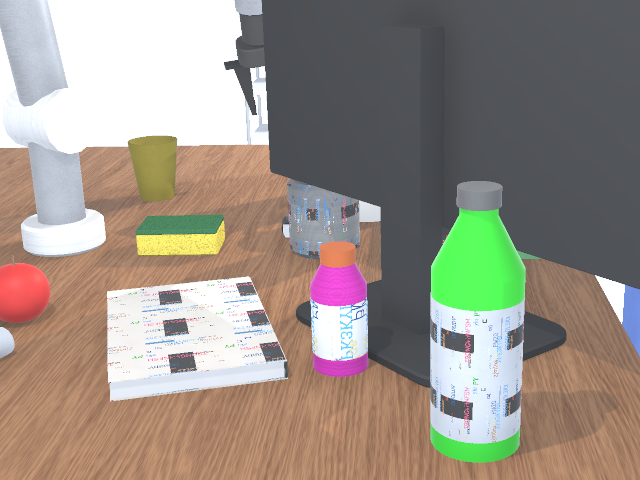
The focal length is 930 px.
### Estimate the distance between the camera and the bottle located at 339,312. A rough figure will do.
770mm

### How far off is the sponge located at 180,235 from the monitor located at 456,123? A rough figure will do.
433mm

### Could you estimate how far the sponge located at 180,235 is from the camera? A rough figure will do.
1103mm

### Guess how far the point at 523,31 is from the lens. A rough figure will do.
705mm

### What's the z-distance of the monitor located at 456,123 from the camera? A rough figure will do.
785mm

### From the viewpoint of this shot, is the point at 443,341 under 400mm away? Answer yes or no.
no

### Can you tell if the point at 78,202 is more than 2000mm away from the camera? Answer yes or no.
no

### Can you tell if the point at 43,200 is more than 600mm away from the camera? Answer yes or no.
yes

